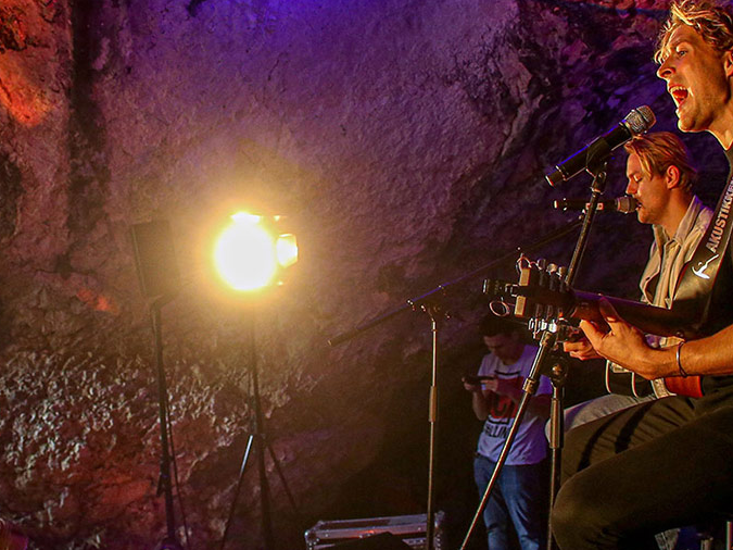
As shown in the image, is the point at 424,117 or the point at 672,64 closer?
the point at 672,64

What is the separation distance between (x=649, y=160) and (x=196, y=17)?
2.75m

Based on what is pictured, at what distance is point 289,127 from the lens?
4434mm

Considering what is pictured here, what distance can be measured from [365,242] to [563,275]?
2646 mm

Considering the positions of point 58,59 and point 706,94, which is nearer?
point 706,94

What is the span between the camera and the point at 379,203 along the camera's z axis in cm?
458

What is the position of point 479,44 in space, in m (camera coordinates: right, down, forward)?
(0.65, -1.32, 4.28)

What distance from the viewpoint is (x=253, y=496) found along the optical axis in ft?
15.9

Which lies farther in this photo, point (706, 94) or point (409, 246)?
point (409, 246)

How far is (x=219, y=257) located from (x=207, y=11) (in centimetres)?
152

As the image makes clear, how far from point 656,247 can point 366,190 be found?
76.0 inches

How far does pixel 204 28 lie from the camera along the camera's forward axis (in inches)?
172

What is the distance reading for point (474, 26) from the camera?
4.27m

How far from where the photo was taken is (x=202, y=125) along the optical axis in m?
4.41

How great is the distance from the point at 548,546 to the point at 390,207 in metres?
2.62

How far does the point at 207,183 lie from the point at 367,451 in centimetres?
226

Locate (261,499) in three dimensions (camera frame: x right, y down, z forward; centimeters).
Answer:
(-68, 144, 464)

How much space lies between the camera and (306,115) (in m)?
4.42

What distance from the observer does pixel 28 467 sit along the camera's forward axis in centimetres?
463

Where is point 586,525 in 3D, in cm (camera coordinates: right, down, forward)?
(54, 62, 181)

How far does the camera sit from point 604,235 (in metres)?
5.13
